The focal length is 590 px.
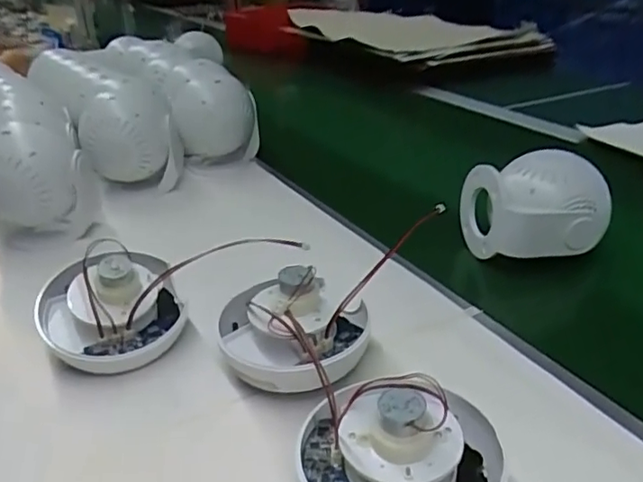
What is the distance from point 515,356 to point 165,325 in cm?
25.6

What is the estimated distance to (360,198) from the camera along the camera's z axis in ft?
4.473

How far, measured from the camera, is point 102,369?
0.423m

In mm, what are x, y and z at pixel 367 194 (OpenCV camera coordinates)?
(106, -106, 1349)

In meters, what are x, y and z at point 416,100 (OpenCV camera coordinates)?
(0.183, -0.271, 1.130)

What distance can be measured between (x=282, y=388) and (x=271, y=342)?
0.042 metres

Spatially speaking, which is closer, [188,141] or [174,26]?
[188,141]

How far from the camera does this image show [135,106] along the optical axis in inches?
27.56

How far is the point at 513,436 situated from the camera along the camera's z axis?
1.215 ft

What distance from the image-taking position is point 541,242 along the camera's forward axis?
0.506 meters

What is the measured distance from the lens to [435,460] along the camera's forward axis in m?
0.288

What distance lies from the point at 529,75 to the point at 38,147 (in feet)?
3.222

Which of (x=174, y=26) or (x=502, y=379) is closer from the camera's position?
(x=502, y=379)

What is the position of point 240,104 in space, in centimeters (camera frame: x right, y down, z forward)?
(-10.1, -17.1, 73.5)

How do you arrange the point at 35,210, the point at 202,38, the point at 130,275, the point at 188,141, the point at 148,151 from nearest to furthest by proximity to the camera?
the point at 130,275, the point at 35,210, the point at 148,151, the point at 188,141, the point at 202,38

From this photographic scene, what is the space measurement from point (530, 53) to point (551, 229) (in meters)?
0.763

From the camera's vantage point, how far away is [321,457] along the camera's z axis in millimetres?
312

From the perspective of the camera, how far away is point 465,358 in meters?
0.433

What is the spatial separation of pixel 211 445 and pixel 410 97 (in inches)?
35.40

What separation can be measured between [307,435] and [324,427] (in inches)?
0.45

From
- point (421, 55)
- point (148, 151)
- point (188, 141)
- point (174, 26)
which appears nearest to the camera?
point (148, 151)

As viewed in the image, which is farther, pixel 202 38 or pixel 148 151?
pixel 202 38

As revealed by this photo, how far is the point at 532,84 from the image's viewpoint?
125.0 centimetres
